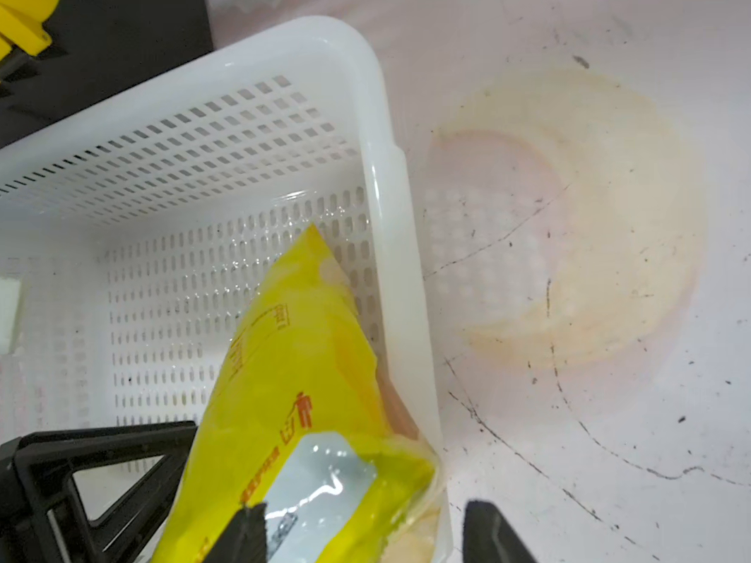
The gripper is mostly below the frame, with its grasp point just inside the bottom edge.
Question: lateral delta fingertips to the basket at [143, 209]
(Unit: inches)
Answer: 6.5 inches to the left

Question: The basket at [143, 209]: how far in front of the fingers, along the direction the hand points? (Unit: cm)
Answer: ~26.7 centimetres

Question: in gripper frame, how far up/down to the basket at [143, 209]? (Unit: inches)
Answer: 1.5 inches down

